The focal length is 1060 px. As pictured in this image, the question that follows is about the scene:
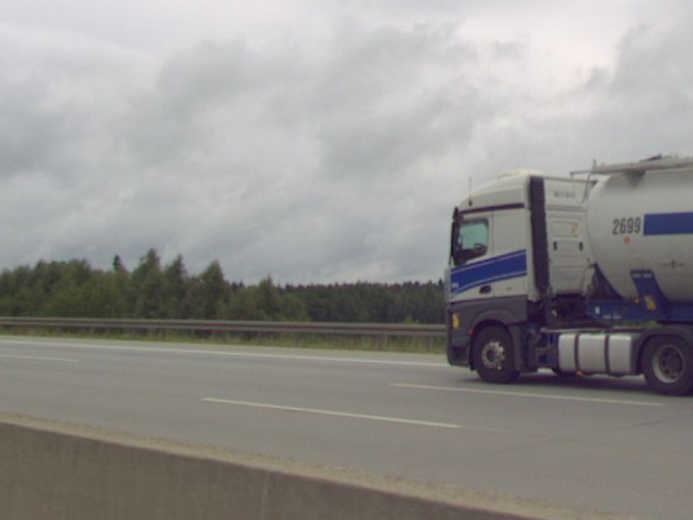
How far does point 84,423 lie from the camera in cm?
1565

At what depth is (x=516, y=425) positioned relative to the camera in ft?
44.7

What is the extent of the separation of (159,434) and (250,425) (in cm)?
124

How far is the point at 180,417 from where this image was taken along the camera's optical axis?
52.5 feet

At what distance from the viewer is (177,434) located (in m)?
14.1

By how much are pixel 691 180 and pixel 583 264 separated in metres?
2.37

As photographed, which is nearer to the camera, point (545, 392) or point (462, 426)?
point (462, 426)

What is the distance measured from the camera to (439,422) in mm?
14382

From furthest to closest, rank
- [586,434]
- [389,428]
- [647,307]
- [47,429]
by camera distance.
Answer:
[647,307]
[47,429]
[389,428]
[586,434]

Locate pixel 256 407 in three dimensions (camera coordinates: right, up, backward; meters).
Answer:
(-1.34, -2.22, -16.96)

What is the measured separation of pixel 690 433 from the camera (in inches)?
482

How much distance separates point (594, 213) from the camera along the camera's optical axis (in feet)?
57.0

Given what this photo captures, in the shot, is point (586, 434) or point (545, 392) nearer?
point (586, 434)

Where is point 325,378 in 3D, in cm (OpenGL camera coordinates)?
(-37, -238, -2231)

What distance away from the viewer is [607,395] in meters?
16.8

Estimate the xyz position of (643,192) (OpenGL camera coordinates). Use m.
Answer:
(5.09, 1.14, -17.72)

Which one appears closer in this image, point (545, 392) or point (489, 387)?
point (545, 392)

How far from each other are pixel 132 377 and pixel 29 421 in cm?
817

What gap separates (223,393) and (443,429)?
720 cm

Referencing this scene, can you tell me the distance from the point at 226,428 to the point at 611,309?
6.68 meters

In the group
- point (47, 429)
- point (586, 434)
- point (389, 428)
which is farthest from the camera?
point (47, 429)

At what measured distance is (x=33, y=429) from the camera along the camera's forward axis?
14.8 metres

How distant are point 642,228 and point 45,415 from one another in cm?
992
